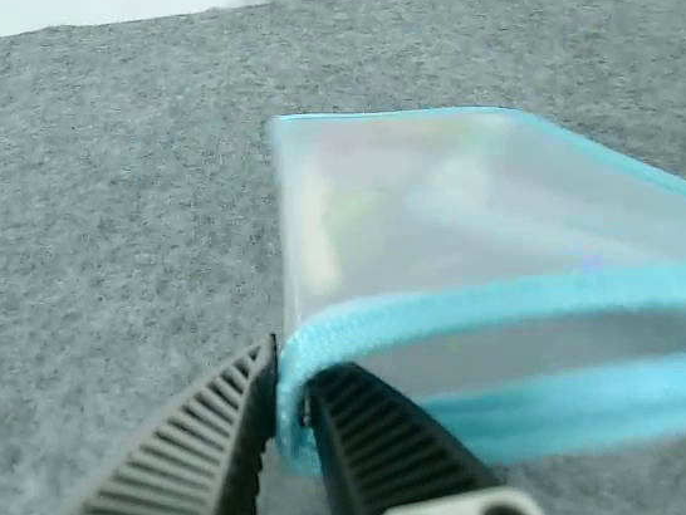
> How far into the scene is pixel column 84, row 20, counting from the camera, in m?
0.402 m
> Is pixel column 554, row 145 or is pixel column 429, row 430 the farther one from the camera?
pixel column 554, row 145
> Answer this for the image: pixel column 617, row 13 closer to the camera than pixel column 357, row 489? Write 1 for yes and 0 for no.
0
> Pixel column 70, row 457: more than 0.083 m from the lens or not? Write 1 for yes and 0 for no.
1
> Estimate how far from the lens pixel column 147, row 461 is. Use m.
0.092 m
> Could you work out the distance between pixel column 147, row 461 and pixel column 357, row 489, in m?
0.034 m
